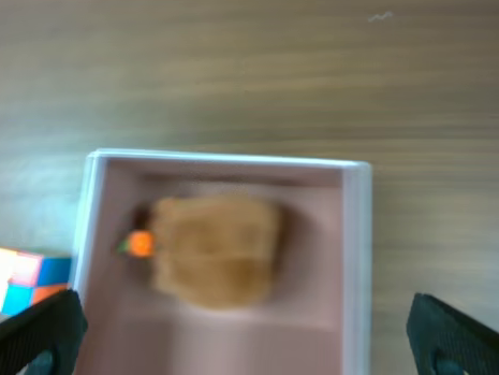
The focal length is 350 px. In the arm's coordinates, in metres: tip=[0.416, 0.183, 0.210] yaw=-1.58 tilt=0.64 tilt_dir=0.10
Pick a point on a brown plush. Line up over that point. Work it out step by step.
Brown plush: pixel (216, 231)
Spot straight below the gripper: (264, 275)
Error right in the picture ~ -0.034 m
Error up in the picture ~ 0.031 m
Picture right, in the arm's axes = (cos(yaw), sin(yaw)) = (cos(-1.58), sin(-1.58)) = (-0.009, -1.000)
Picture up, in the arm's axes = (-sin(yaw), cos(yaw)) = (1.000, -0.009)
Move = error right * picture right + error up * picture up = -0.034 * (-0.009, -1.000) + 0.031 * (1.000, -0.009) = (0.031, 0.034) m
New position = tip + move = (0.416, 0.183) + (0.031, 0.034) = (0.447, 0.217) m
Length of the move = sqrt(0.031**2 + 0.034**2) = 0.046 m
Already lined up (within 0.02 m)? 0.046 >= 0.02, so no
